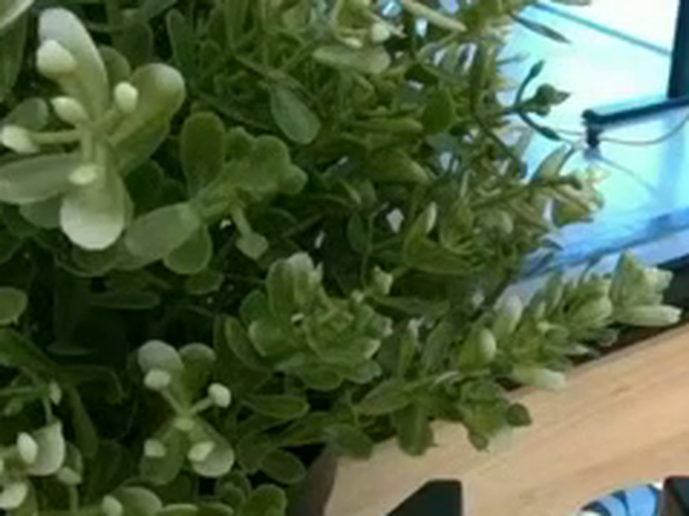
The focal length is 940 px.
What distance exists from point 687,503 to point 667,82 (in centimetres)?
353.4

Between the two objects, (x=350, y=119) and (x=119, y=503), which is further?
(x=350, y=119)

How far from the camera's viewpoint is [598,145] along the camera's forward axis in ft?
9.569

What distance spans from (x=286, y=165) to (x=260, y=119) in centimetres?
2.8

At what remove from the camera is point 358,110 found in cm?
15.3

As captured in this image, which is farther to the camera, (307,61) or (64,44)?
(307,61)

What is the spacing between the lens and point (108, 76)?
0.104 m

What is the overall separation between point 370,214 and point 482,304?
24 millimetres

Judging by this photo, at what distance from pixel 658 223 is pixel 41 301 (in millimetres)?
2463

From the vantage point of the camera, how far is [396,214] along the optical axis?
0.530ft

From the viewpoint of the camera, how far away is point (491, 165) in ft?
0.539

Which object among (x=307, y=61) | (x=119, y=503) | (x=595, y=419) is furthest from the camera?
(x=595, y=419)

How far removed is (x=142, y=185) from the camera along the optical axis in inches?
4.59

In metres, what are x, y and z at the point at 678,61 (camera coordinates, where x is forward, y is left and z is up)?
(3.254, -1.184, 0.695)

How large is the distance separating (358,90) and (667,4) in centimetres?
394.4

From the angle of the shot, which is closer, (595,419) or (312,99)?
(312,99)

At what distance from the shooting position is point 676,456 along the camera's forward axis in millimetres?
301

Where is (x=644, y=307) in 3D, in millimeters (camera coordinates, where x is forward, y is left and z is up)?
(156, -52, -8)

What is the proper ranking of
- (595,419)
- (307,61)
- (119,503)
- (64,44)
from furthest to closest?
(595,419) → (307,61) → (119,503) → (64,44)

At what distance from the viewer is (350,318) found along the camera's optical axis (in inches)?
5.29

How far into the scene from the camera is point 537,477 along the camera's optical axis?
298 millimetres

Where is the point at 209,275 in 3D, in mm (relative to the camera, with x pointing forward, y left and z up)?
(132, 18, -3)

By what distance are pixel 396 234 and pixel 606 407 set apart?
19.6cm
